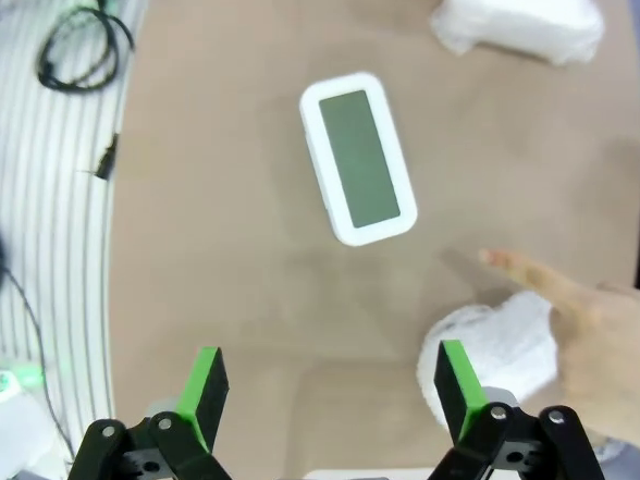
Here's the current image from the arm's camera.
Query: What's the length of the vector from the spot at pixel [395, 66] to the spot at pixel [325, 314]? Answer in cm.
Result: A straight line from the spot at pixel [395, 66] to the spot at pixel [325, 314] would be 24.4cm long.
Query: depth of the spot at pixel [285, 200]
Answer in cm.
Result: In this image, the depth of the spot at pixel [285, 200] is roughly 35.7cm.
Query: Distance of the spot at pixel [120, 382] from the lens? Answer in cm.
Result: In this image, the depth of the spot at pixel [120, 382] is roughly 36.4cm.
